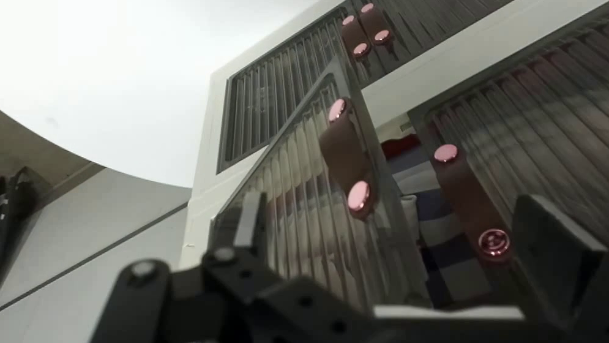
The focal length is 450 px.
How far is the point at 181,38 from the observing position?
634 millimetres

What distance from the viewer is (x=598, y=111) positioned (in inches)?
10.78

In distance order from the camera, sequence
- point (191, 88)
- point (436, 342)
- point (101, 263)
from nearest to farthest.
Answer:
1. point (436, 342)
2. point (191, 88)
3. point (101, 263)

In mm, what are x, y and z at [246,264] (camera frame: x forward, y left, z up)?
(113, 14, -23)

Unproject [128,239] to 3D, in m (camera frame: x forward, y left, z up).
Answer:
(1.155, 0.450, -0.173)

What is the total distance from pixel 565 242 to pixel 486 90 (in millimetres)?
223

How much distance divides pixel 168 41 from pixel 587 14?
0.514 meters

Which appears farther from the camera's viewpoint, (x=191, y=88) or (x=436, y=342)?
(x=191, y=88)

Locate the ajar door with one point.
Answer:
[297, 208]

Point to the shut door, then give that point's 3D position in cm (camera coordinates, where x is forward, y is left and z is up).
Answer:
(578, 116), at (27.9, -17.0, 3.4)

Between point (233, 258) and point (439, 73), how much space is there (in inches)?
11.79

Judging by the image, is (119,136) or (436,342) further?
(119,136)

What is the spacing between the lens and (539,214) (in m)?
0.146

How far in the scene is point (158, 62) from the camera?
2.152 ft

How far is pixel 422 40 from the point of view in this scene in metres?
0.413

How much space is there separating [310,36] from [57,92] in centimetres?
40.0

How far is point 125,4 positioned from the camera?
0.597m

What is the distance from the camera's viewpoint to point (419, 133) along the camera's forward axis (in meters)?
0.339

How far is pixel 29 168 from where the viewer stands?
68.46 inches
